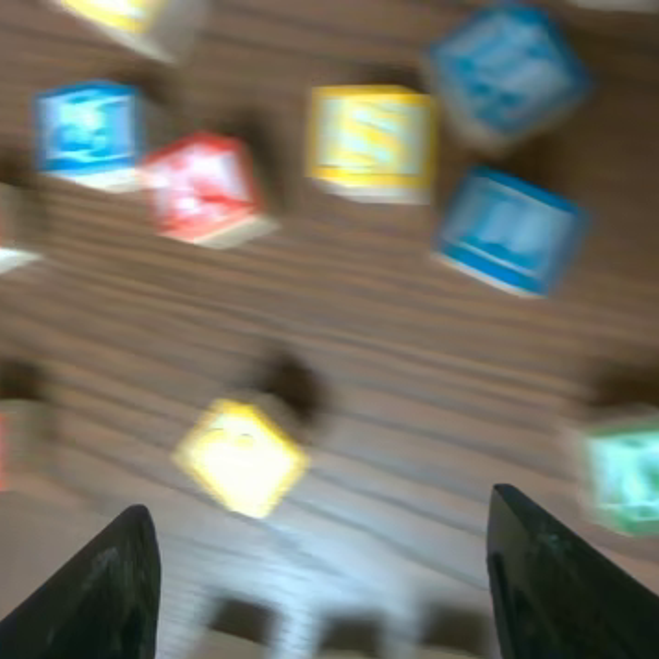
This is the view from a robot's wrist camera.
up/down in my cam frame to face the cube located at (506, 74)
up

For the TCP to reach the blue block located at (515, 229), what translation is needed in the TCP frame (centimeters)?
6.3 to the right / 2.3 up / 10.7 forward

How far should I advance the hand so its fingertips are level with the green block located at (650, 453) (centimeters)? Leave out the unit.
7.3

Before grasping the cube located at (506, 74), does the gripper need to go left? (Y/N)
N.

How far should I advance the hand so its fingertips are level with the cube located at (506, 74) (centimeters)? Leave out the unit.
12.6

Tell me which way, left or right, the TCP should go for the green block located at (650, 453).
right

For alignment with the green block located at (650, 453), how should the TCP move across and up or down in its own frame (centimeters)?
10.1 to the right / 3.5 down

